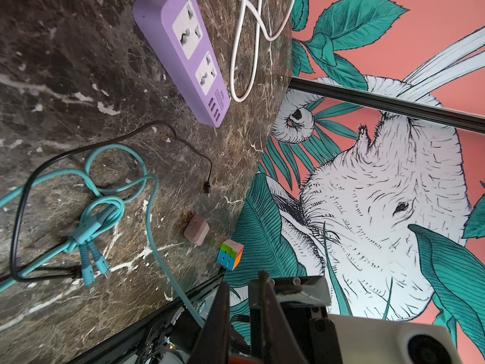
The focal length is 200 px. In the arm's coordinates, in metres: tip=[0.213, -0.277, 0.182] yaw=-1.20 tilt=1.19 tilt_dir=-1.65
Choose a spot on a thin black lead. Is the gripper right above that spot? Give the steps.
Thin black lead: at (18, 220)
Going straight down, the gripper lands at: (20, 175)
Error right in the image ≈ -0.021 m
Error up in the image ≈ -0.012 m
Image right, in the arm's axes = (cos(yaw), sin(yaw)) = (cos(-1.20), sin(-1.20)) = (0.362, -0.932)
Image up, in the arm's axes = (-sin(yaw), cos(yaw)) = (0.932, 0.362)
Move = error right × image right + error up × image up = -0.021 × (0.362, -0.932) + (-0.012) × (0.932, 0.362) = (-0.019, 0.015) m
Goal = tip + move = (0.213, -0.277) + (-0.019, 0.015) = (0.194, -0.262) m
Distance to move = √((-0.019)² + 0.015²) = 0.024 m
Lined up (within 0.02 m)? 0.024 ≥ 0.02, so no
